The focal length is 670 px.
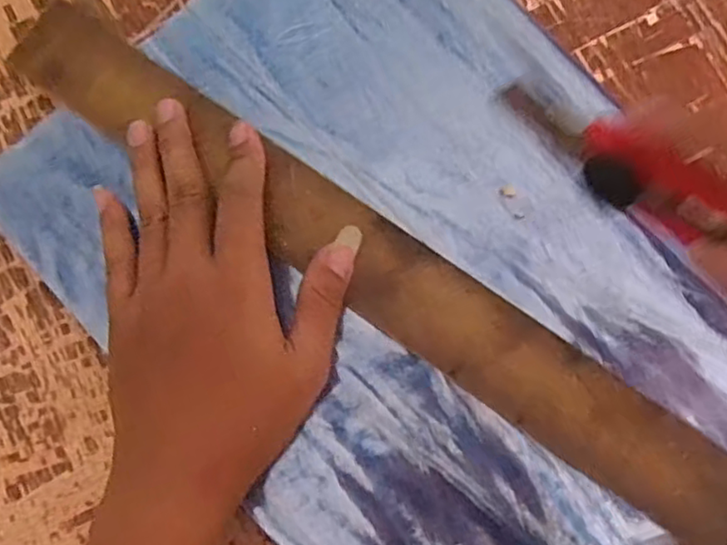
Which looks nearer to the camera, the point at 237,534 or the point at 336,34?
the point at 237,534

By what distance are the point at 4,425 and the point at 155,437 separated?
0.111 metres

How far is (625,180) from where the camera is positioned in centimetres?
22.9

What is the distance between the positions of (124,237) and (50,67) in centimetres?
10.6

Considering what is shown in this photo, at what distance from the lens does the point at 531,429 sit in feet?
1.035

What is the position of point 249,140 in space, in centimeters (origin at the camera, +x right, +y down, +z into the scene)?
(-5.7, -6.6, 34.1)

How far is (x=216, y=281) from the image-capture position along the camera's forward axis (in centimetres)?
30.3

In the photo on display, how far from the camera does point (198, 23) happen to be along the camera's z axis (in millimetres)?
369

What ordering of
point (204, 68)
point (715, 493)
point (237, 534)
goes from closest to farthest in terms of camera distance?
point (715, 493) < point (237, 534) < point (204, 68)

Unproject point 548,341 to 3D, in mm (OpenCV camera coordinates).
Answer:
(90, 34, 320)

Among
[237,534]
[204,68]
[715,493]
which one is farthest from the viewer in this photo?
[204,68]

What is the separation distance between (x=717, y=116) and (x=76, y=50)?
0.312 metres

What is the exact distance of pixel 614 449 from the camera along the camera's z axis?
308 millimetres

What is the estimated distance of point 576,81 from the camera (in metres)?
0.338

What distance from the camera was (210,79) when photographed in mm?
361

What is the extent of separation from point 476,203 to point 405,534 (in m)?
0.167

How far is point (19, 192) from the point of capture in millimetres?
361

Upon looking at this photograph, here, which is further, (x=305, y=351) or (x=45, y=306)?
(x=45, y=306)

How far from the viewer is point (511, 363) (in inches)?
12.57

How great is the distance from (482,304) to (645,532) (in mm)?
135

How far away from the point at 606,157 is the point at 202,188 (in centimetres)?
19.2

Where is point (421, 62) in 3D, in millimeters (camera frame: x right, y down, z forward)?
(31, -111, 357)

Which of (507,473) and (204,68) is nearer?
(507,473)
